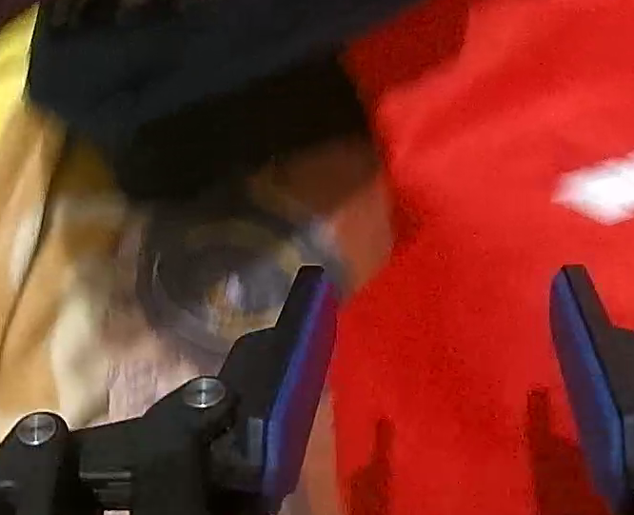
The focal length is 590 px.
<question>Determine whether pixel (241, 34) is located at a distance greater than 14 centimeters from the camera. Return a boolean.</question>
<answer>true</answer>
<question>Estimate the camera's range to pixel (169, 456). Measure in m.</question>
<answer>About 0.076 meters.</answer>
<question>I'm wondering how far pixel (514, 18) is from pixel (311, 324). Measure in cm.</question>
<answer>roughly 20.7 centimeters</answer>
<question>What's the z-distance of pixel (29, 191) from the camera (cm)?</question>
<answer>32.1 centimeters from the camera.</answer>
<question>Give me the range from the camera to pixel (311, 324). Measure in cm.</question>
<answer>It's roughly 10.7 centimeters from the lens.</answer>
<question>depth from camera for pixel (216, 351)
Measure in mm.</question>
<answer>Maybe 300 millimeters.</answer>
